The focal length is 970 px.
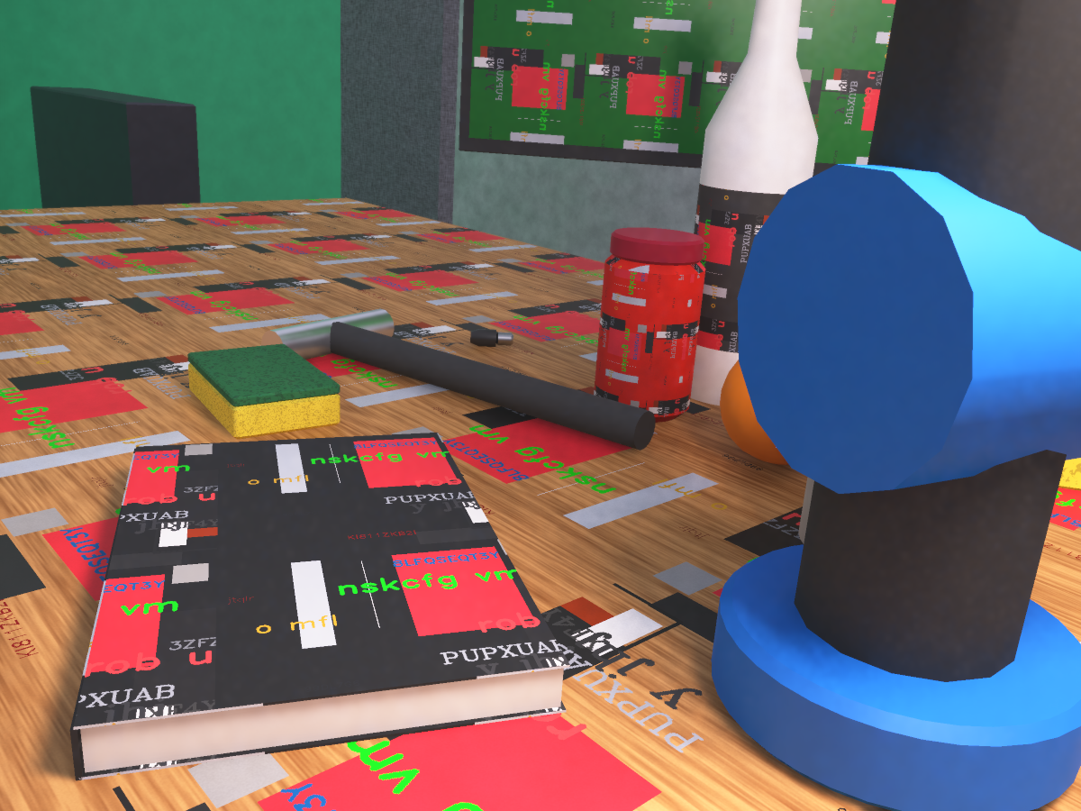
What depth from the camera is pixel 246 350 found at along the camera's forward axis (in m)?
0.652

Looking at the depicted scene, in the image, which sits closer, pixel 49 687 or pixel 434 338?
pixel 49 687

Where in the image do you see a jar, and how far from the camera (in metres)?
(650, 319), 0.616 metres

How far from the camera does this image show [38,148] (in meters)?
2.265

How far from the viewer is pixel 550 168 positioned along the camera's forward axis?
12.291 feet

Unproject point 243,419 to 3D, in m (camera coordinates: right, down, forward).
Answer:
(-0.174, 0.008, 0.567)

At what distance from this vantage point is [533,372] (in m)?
0.738

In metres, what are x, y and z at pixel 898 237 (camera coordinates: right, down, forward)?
(0.099, -0.047, 0.269)

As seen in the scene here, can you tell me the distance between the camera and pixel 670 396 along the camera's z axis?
25.07 inches

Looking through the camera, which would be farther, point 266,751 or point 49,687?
point 49,687

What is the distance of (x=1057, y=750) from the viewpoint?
30.0 centimetres

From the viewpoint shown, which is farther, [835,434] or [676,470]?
[676,470]

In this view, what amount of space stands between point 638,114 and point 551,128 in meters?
0.076

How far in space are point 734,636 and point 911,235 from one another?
0.152 meters

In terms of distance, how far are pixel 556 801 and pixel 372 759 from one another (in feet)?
0.202

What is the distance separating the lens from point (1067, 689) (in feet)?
1.035

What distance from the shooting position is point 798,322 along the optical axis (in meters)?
0.308

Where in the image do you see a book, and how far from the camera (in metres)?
(303, 605), 0.364 metres

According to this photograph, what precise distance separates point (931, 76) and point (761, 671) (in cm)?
19.2
